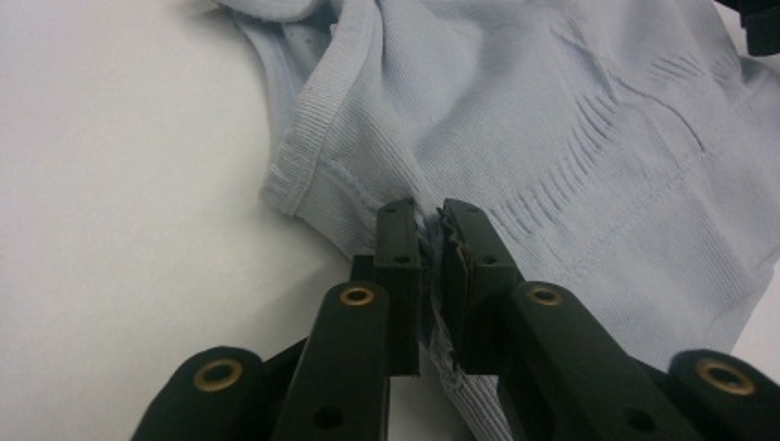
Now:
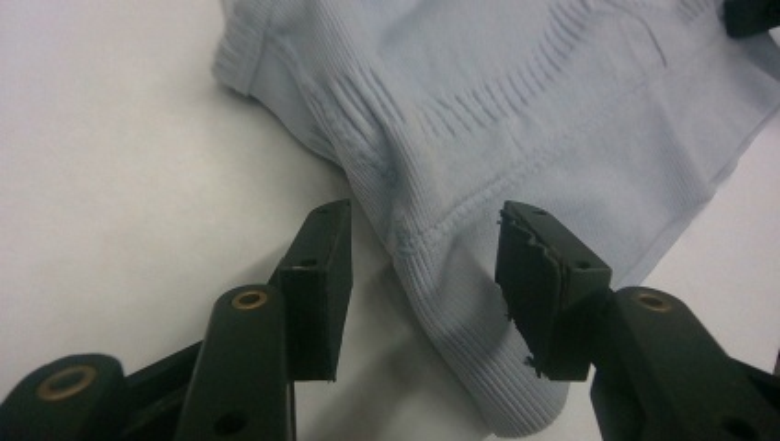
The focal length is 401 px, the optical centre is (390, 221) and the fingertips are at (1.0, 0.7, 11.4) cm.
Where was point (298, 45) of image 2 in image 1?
[354, 168]
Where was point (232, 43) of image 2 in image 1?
[284, 170]
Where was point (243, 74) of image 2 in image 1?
[293, 197]
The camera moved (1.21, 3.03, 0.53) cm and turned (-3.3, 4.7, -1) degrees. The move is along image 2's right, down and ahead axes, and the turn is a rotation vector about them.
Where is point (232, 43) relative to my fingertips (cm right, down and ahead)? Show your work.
In image 1: (284, 170)
Lens distortion: small
Corrected for the turn = (284, 170) rotated by (3.3, -4.7, 1) degrees = (248, 142)
Shift in y = 142 - 43 = 99 px
Pixels from centre = 142 - 221 = -79 px
Depth = (focal length · move down - pixels from centre · move ahead) / shift = (401 · 3.03 - (-79) · 0.53) / 99 = (1215.03 - (-41.87)) / 99 = 1256.9 / 99 = 12.7 cm
Right of the camera = (x - centre x) · depth / focal length = (232 - 390) · 12.7 / 401 = -5.0 cm
Down from the camera = (y - centre y) · depth / focal length = (43 - 221) · 12.7 / 401 = -5.6 cm
Offset = (right, down, depth) - fingertips = (-5.0, -5.6, 12.7) - (1.0, 0.7, 11.4) = (-6.0, -6.3, 1.3) cm
Between the fingers? no
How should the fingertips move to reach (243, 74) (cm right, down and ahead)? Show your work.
In image 1: (293, 197)
Lens distortion: small
Corrected for the turn = (293, 197) rotated by (3.3, -4.7, 1) degrees = (257, 171)
Shift in y = 171 - 74 = 97 px
Pixels from centre = 171 - 221 = -50 px
Depth = (focal length · move down - pixels from centre · move ahead) / shift = (401 · 3.03 - (-50) · 0.53) / 97 = (1215.03 - (-26.5)) / 97 = 1241.53 / 97 = 12.8 cm
Right of the camera = (x - centre x) · depth / focal length = (243 - 390) · 12.8 / 401 = -4.7 cm
Down from the camera = (y - centre y) · depth / focal length = (74 - 221) · 12.8 / 401 = -4.7 cm
Offset = (right, down, depth) - fingertips = (-4.7, -4.7, 12.8) - (1.0, 0.7, 11.4) = (-5.7, -5.4, 1.4) cm
Between the fingers? no
